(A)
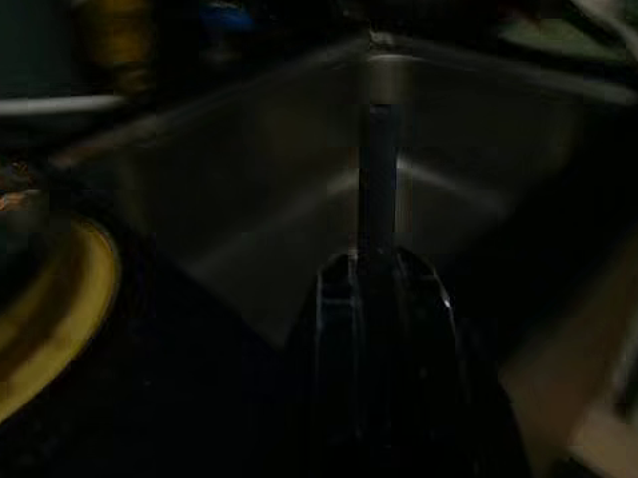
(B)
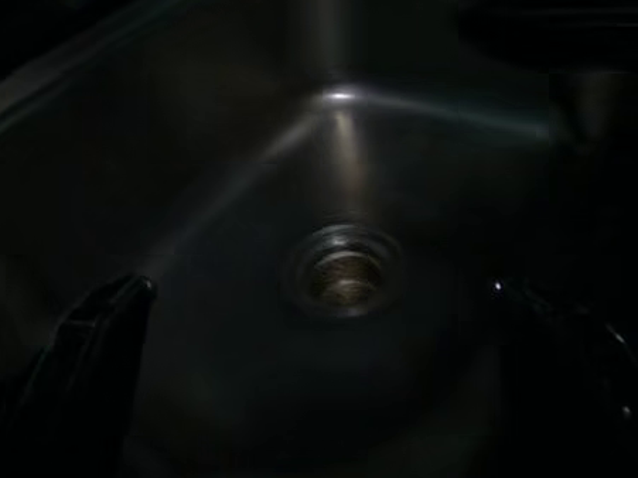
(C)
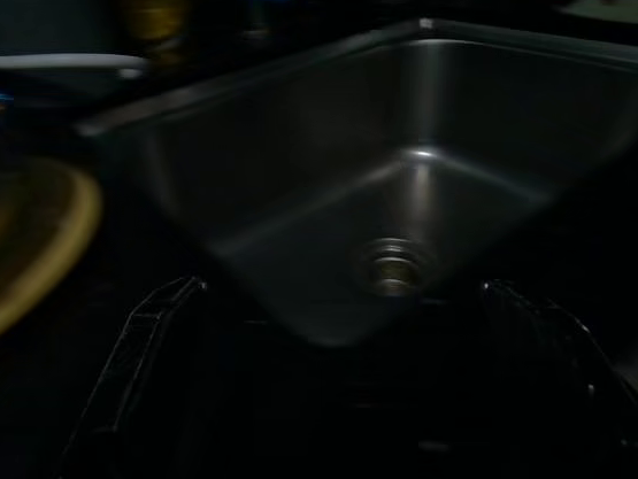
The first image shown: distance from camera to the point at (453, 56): 742 millimetres
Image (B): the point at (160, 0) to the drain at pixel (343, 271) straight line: 291 millimetres
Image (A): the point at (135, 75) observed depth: 633 millimetres
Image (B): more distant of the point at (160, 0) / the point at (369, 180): the point at (369, 180)
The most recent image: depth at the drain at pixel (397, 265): 599 millimetres
